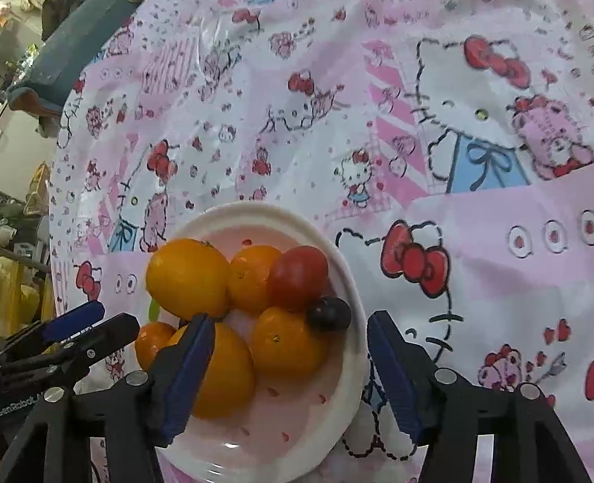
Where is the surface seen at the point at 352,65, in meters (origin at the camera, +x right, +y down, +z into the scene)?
(0.047, -0.146, 0.221)

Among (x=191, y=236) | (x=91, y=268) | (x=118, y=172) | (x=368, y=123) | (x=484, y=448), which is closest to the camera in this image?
(x=484, y=448)

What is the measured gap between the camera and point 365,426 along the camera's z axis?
140mm

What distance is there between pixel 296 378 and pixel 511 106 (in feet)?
0.69

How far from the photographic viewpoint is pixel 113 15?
0.43 metres

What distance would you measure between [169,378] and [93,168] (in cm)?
39.0

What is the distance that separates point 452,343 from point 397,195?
8.9cm

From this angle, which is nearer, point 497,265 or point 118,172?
point 497,265

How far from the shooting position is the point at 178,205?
0.848ft

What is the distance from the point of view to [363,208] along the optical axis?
18.1 cm

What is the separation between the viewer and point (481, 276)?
0.13m

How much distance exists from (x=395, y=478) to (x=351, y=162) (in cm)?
19.4

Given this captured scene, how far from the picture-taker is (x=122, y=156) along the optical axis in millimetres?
336

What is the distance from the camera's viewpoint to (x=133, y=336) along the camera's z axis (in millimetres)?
161

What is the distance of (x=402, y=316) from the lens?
150 millimetres

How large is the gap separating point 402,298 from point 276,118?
0.17m

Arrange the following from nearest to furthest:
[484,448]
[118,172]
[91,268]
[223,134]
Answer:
[484,448] < [223,134] < [91,268] < [118,172]

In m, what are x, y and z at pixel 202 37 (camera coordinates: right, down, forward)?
(-0.130, -0.284, 0.343)

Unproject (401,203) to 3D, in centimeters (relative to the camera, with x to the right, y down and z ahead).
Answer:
(6.0, -2.2, 16.8)

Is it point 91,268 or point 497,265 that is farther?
point 91,268

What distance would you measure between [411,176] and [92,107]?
1.503 feet

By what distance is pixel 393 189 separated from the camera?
0.569 feet

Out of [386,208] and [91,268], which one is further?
[91,268]
